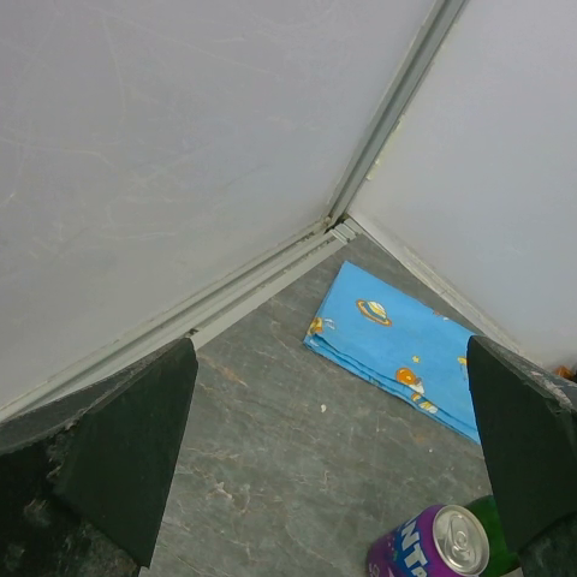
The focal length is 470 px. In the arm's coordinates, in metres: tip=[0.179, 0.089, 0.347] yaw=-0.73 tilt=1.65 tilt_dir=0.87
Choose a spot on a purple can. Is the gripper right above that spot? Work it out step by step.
Purple can: at (440, 543)
Going straight down, the gripper lands: below the picture
Error right in the picture ≈ 0.197 m
Error up in the picture ≈ 0.021 m
Picture right, in the arm's axes = (cos(yaw), sin(yaw)) = (cos(-0.73), sin(-0.73)) = (0.745, -0.667)
Picture up, in the arm's axes = (-sin(yaw), cos(yaw)) = (0.667, 0.745)
Move = error right · picture right + error up · picture up = 0.197 · (0.745, -0.667) + 0.021 · (0.667, 0.745) = (0.161, -0.116) m
Target = tip + move = (0.179, 0.089) + (0.161, -0.116) = (0.340, -0.027) m
Length of the move = √(0.161² + (-0.116)²) = 0.198 m
Lined up (within 0.02 m)? 0.198 ≥ 0.02, so no
